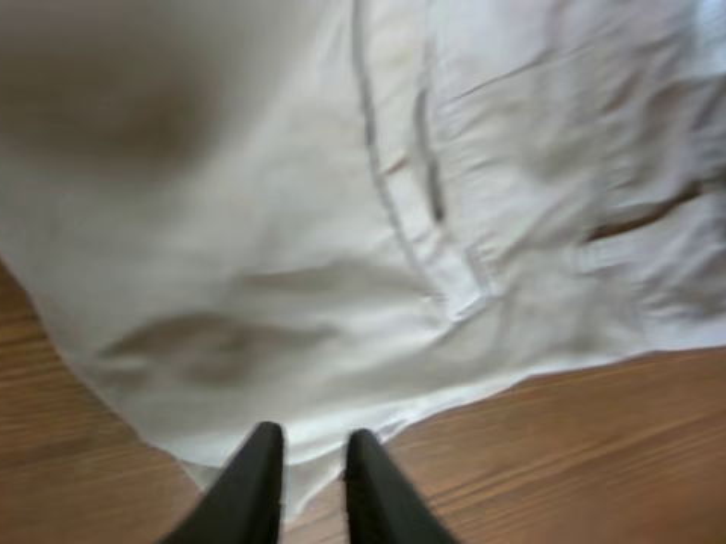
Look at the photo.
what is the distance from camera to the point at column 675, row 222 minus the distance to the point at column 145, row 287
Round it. The additional distance from the camera to the point at column 675, row 222, beyond the point at column 145, row 287, is 7 cm.
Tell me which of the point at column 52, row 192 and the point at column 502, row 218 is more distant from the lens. For the point at column 52, row 192 versus the point at column 502, row 218, the deeper object is the point at column 502, row 218.
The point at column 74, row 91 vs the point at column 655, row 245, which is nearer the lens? Comparing the point at column 74, row 91 with the point at column 655, row 245, the nearer to the camera is the point at column 74, row 91.
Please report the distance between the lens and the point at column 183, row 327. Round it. The camera sees the point at column 183, row 327 at a depth of 20 cm.
